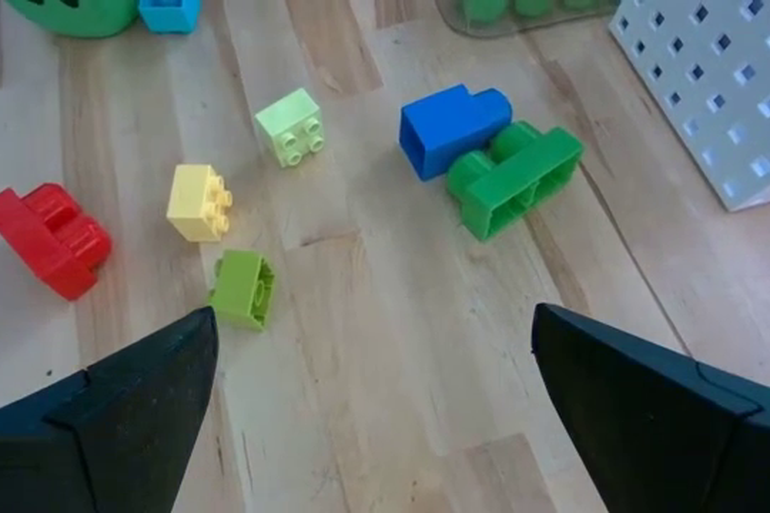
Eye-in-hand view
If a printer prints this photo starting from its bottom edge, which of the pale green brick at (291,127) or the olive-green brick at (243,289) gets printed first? the olive-green brick
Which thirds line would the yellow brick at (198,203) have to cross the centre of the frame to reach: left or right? right
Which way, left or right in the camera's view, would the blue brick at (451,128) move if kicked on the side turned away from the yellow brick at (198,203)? left
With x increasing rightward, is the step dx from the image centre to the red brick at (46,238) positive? no
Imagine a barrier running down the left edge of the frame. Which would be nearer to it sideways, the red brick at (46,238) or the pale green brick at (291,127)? the red brick
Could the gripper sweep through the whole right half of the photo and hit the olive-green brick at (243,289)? no
